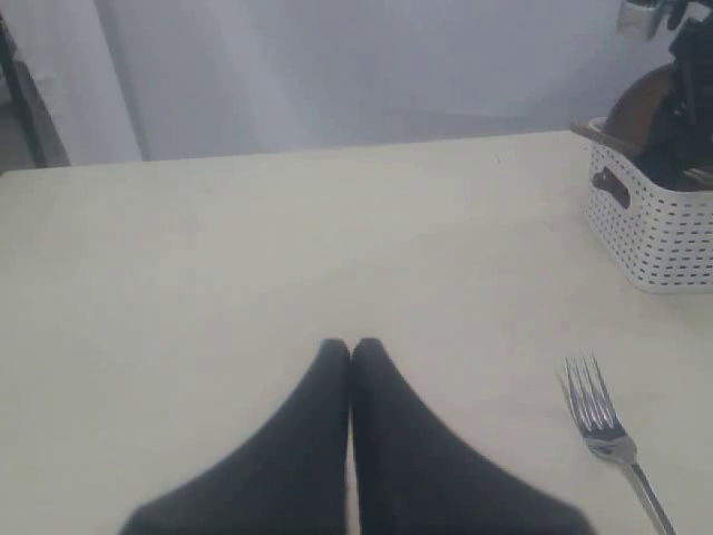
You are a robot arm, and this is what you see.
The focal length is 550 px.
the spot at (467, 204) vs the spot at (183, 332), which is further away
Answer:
The spot at (467, 204).
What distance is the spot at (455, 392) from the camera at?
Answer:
368mm.
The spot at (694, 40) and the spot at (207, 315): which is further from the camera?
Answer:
The spot at (207, 315).
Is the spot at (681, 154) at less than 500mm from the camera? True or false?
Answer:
True.
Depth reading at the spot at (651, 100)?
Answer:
433mm.
